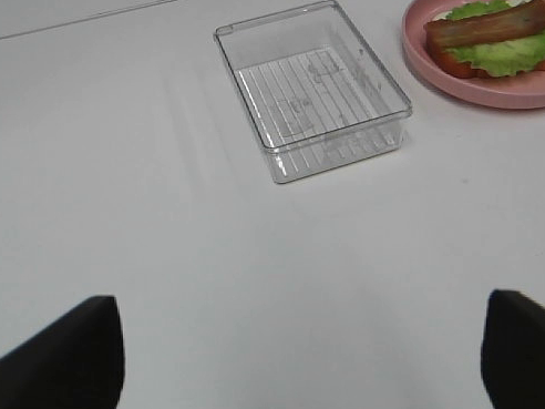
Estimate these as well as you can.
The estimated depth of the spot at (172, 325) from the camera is 15.8 in.
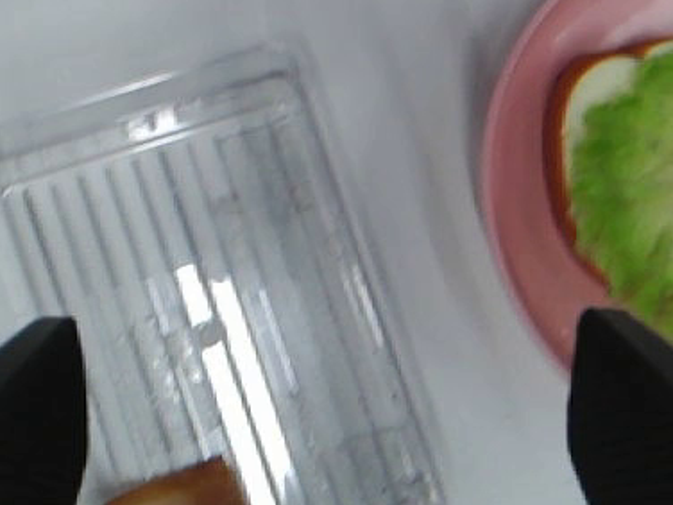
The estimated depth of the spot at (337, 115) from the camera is 13.7 in.
